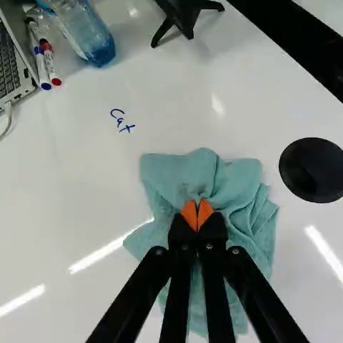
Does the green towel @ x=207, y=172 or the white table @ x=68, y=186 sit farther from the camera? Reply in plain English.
Of the two, the green towel @ x=207, y=172 and the white table @ x=68, y=186, the farther is the white table.
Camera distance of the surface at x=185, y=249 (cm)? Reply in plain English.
The range from the camera to the surface at x=185, y=249 is 12.1 centimeters.
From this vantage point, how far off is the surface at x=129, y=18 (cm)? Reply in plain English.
From the viewpoint of this photo, the surface at x=129, y=18 is 37.8 centimeters away.
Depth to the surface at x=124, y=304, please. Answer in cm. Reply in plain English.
The range from the camera to the surface at x=124, y=304 is 9.2 centimeters.
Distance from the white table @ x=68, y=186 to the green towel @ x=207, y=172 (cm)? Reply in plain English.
A straight line from the green towel @ x=207, y=172 to the white table @ x=68, y=186 would be 21.8 centimeters long.
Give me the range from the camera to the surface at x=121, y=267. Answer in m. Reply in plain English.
From the lens, the surface at x=121, y=267 is about 0.223 meters away.
